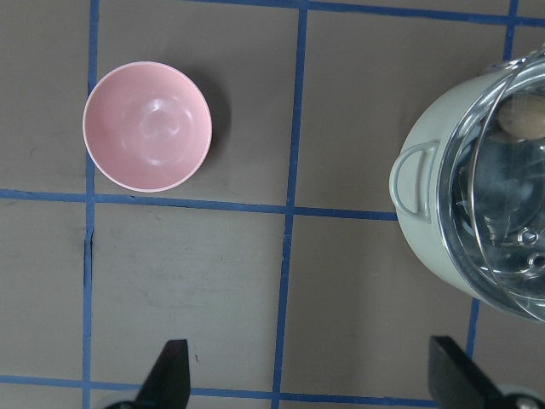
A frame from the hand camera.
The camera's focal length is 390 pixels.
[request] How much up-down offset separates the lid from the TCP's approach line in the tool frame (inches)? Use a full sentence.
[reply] In the wrist camera image, the vertical offset of the lid from the gripper's pointing line is 2.3 inches up.
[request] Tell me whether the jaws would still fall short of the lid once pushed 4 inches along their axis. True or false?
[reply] true
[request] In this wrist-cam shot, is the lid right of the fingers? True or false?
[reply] true
